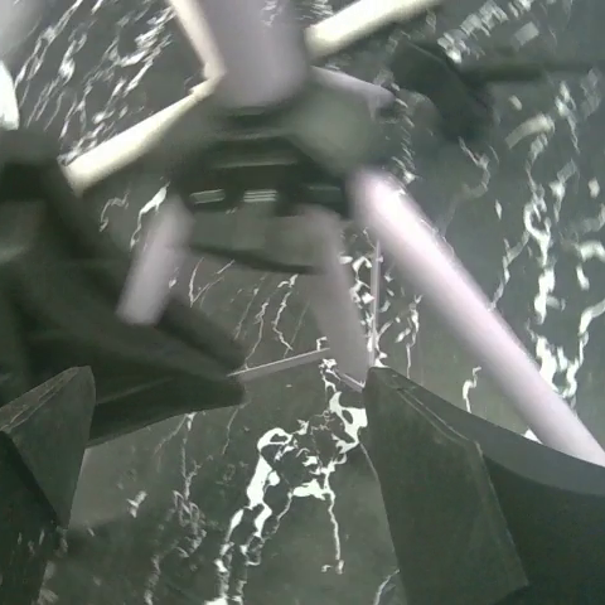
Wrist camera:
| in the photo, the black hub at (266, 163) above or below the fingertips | Above. |
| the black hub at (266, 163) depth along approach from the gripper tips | 2.7 centimeters. |
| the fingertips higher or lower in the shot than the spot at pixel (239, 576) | Higher. |
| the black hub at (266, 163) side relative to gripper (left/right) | Right. |
